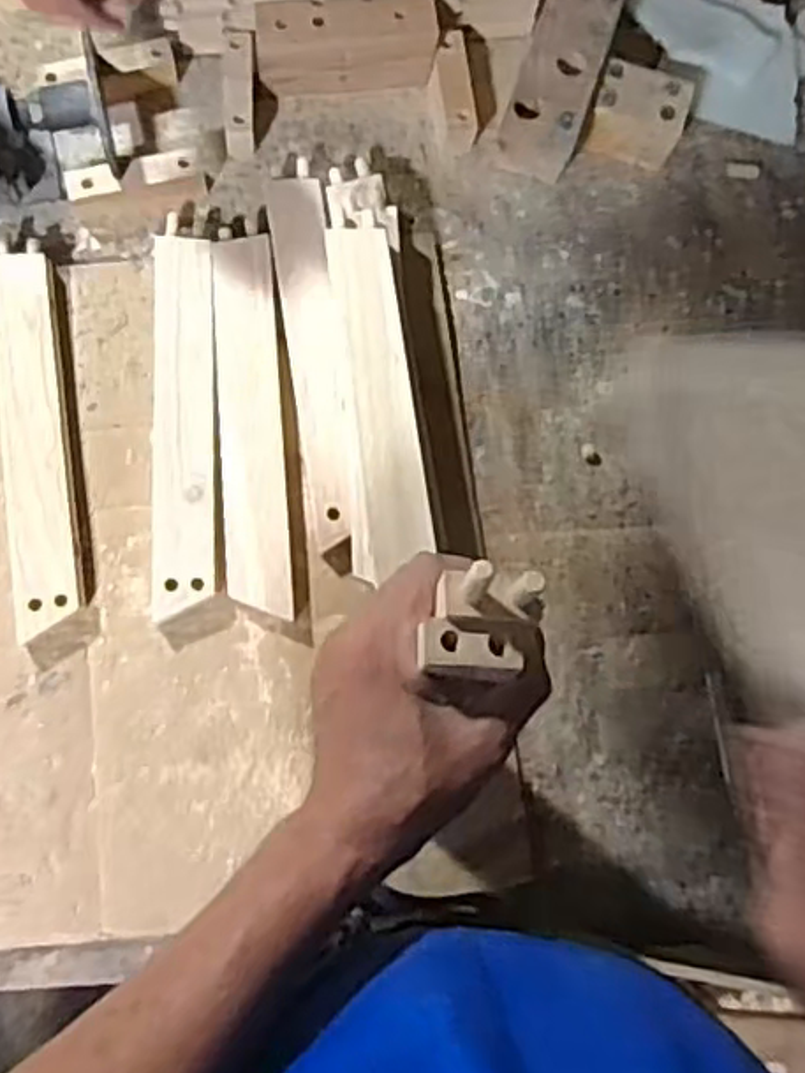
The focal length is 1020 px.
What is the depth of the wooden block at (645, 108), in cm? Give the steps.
Endpoints: (657, 69), (629, 167)
Actual span ≈ 8.1 cm
Span in pixels = √((657 − 629)² + (167 − 69)²) = 102 px
Distance from the camera = focal length × actual span ÷ span in pixels = 1020 × 8.1 ÷ 102 = 81.0 cm
